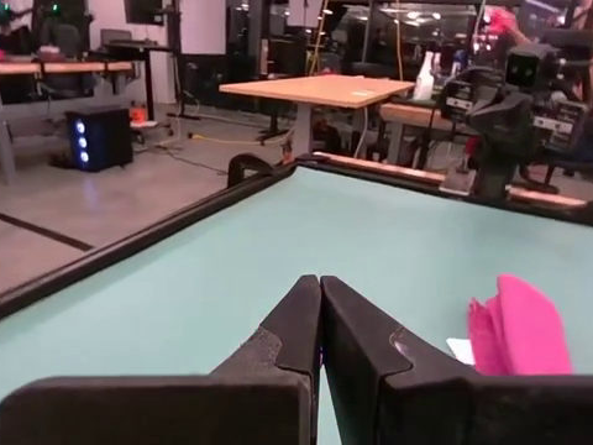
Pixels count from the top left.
How far are the spot at column 507, row 73 and the spot at column 419, row 254 from each other in cm?
About 26.9 centimeters
Would the spot at column 549, row 114 be farther from the viewpoint than the spot at column 72, row 278?
Yes
closer one? the spot at column 103, row 323 / the spot at column 21, row 265
The spot at column 103, row 323
Can you tell how far the spot at column 419, row 254 is from the camera in cm?
About 54.6 centimeters
